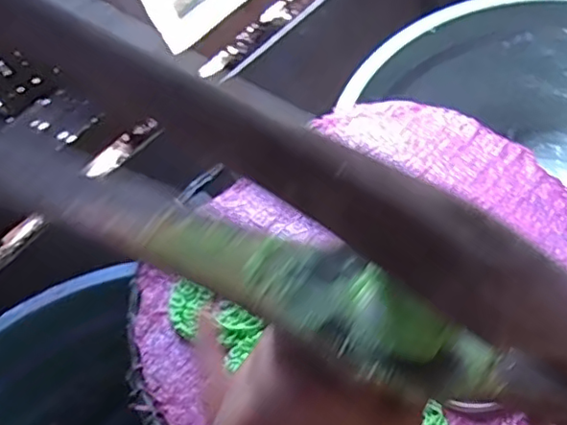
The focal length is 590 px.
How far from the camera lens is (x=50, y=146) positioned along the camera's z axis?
2.130ft

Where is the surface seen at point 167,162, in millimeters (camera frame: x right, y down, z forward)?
(-131, -58, 776)

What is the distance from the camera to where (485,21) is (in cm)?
60.9

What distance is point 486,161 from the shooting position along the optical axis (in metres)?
0.484

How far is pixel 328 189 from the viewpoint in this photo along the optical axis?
0.172 m

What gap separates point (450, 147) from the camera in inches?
19.77

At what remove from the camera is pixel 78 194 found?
18.8 centimetres

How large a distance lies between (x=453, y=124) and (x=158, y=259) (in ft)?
1.269

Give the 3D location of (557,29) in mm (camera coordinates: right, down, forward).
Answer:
(297, -199, 597)

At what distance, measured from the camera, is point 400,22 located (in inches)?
30.30

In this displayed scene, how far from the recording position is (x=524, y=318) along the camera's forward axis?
0.182m

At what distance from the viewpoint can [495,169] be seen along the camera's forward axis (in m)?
0.478

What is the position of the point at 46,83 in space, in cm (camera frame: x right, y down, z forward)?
(-23.3, -13.0, 69.1)
